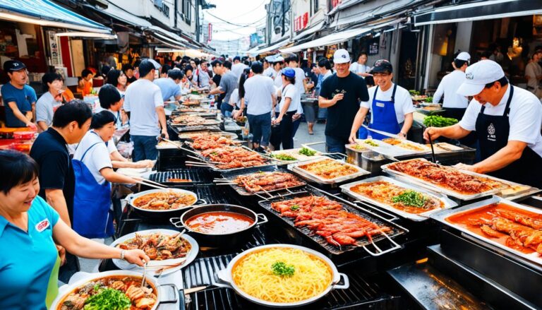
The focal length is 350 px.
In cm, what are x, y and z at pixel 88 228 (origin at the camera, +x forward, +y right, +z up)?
(446, -233, -94)

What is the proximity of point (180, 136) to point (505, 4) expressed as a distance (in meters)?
6.18

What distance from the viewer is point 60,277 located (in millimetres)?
3883

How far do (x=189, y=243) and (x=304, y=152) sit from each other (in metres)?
2.97

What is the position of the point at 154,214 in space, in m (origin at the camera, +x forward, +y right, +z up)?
(3.38, -1.13, -0.57)

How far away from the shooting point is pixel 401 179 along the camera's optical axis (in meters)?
4.07

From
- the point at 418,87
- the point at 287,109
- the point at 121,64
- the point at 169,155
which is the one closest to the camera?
the point at 169,155

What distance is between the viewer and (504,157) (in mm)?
3846

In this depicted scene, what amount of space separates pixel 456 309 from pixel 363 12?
16.8 metres

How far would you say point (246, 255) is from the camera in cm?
275

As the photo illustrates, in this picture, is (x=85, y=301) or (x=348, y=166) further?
(x=348, y=166)

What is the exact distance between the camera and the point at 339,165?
455 cm

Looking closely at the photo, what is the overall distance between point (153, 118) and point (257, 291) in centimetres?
569

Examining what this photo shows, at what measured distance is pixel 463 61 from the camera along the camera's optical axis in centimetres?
879

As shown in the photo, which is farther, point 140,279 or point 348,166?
point 348,166

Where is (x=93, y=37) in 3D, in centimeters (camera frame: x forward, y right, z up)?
(1274, -648, 428)

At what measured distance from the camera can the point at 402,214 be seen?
310 cm

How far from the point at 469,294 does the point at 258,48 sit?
60264 mm

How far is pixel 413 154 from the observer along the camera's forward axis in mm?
4785

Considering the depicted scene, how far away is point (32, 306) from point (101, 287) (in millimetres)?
453

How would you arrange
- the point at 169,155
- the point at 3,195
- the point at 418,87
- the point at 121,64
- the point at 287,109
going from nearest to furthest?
the point at 3,195 < the point at 169,155 < the point at 287,109 < the point at 418,87 < the point at 121,64

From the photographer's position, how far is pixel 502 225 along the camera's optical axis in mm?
2701

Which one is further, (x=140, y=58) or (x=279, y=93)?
(x=140, y=58)
